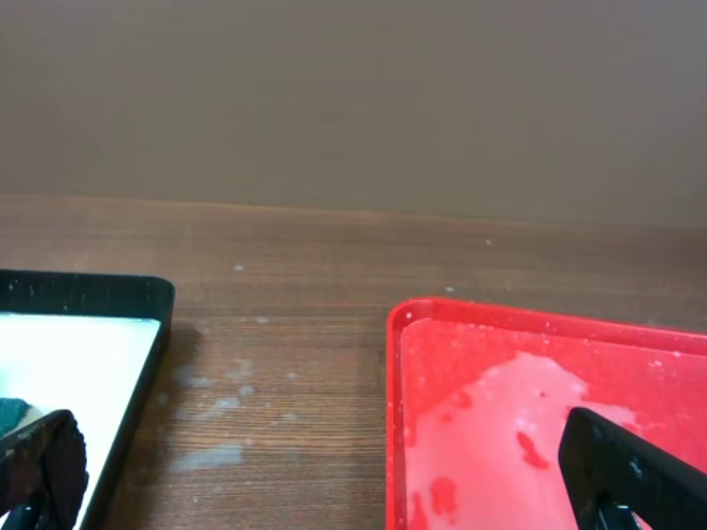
### At which pixel can you see the red tray, and how far away, in centimetres? (Use not visible if it's out of view.)
(395, 412), 32.2 centimeters

### From the spot at pixel (72, 31), how far is the spot at pixel (631, 304) (centimetres)? Number only.
64.0

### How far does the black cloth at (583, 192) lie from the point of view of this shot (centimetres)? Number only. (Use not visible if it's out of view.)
not visible

### Judging by depth only, is the spot at pixel (610, 61) nearer to the viewer than the spot at pixel (323, 508)? Return a boolean.
False

### Report the point-to-point distance between the black-rimmed tray at (28, 280) and the spot at pixel (268, 315). I need it in centimetres. Number only. (Use not visible if it's out of view.)
18.9

